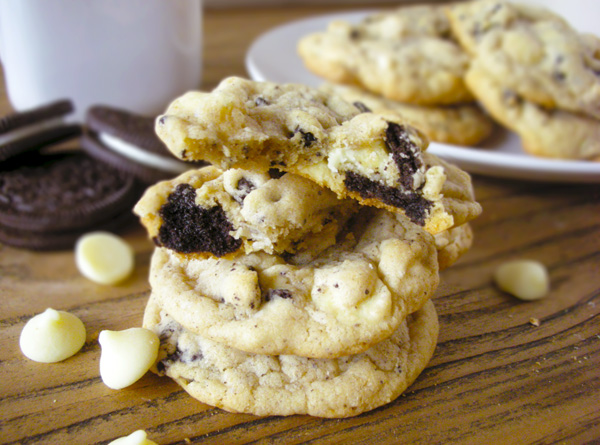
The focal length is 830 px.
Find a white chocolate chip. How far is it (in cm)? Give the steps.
Pixel: (52, 336)
Edge pixels: (19, 344), (84, 328)
Size in pixels = √((84 − 19)² + (344 − 328)²) = 67 px
Actual size ≈ 1.5 cm
Distance from the camera = focal length × actual size ÷ size in pixels = 830 × 1.5 ÷ 67 = 18.6 cm
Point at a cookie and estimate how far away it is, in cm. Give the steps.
Pixel: (321, 147)
Edge pixels: (171, 105), (480, 207)
Size in pixels = √((480 − 171)² + (207 − 105)²) = 325 px
Actual size ≈ 6.7 cm
Distance from the camera = focal length × actual size ÷ size in pixels = 830 × 6.7 ÷ 325 = 17.1 cm
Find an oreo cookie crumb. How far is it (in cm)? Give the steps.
Pixel: (390, 196)
Edge pixels: (344, 178), (428, 213)
Size in pixels = √((428 − 344)² + (213 − 178)²) = 91 px
Actual size ≈ 1.9 cm
Distance from the camera = focal length × actual size ÷ size in pixels = 830 × 1.9 ÷ 91 = 17.3 cm
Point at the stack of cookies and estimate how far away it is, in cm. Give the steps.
Pixel: (297, 249)
Edge pixels: (294, 87), (300, 411)
Size in pixels = √((300 − 294)² + (411 − 87)²) = 324 px
Actual size ≈ 6.7 cm
Distance from the camera = focal length × actual size ÷ size in pixels = 830 × 6.7 ÷ 324 = 17.2 cm
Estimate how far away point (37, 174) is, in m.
0.25
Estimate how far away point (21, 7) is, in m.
0.25
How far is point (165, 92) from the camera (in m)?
0.30
